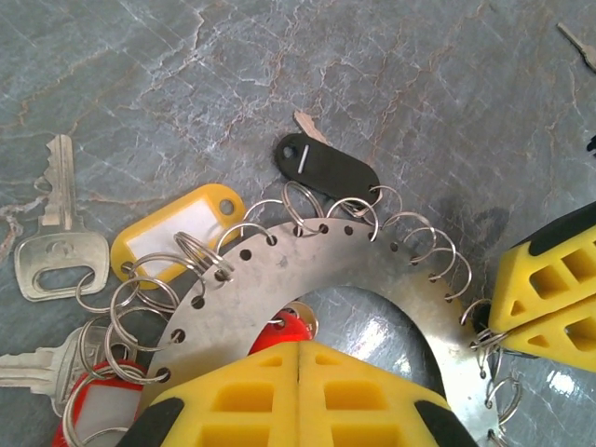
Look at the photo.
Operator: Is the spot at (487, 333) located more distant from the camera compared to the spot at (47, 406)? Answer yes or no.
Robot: Yes.
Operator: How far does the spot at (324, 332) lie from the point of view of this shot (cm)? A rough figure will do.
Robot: 14
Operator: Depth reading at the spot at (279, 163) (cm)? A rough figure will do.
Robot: 15
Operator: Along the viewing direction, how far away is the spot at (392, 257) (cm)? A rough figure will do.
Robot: 15
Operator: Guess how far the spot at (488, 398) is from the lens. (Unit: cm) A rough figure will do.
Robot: 15
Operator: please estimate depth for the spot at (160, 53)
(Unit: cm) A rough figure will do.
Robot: 14
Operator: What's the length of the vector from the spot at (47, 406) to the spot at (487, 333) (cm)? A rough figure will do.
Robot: 16
